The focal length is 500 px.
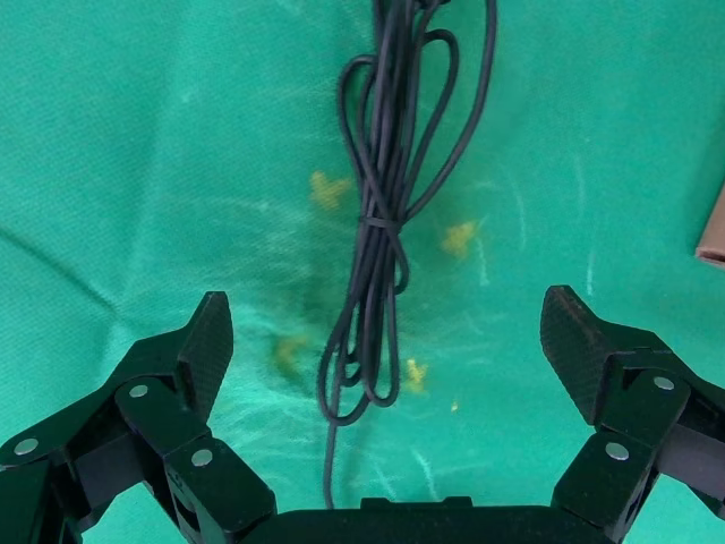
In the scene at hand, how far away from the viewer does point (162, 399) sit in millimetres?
95

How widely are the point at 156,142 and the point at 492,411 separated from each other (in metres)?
0.175

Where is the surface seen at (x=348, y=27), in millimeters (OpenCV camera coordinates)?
(-5, -78, 159)

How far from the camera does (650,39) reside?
0.199m

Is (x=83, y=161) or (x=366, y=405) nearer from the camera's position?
(x=83, y=161)

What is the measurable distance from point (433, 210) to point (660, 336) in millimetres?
145

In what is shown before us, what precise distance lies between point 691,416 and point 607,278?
0.439 feet

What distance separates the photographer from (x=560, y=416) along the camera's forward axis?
0.781 feet

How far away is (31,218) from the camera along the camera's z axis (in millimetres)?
143

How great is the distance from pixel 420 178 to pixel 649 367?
0.328ft

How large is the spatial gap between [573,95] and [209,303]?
0.518ft

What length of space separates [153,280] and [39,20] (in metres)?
0.078

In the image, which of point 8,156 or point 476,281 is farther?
point 476,281

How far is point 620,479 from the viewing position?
7.5cm

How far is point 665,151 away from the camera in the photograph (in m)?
0.216

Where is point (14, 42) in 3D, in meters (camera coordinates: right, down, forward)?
(-0.094, -0.062, 0.131)

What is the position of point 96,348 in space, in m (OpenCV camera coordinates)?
(-0.087, 0.025, 0.158)

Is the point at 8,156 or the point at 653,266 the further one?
the point at 653,266

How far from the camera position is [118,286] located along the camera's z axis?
6.13 inches

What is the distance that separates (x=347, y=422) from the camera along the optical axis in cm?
19.1

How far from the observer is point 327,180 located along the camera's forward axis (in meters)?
0.170
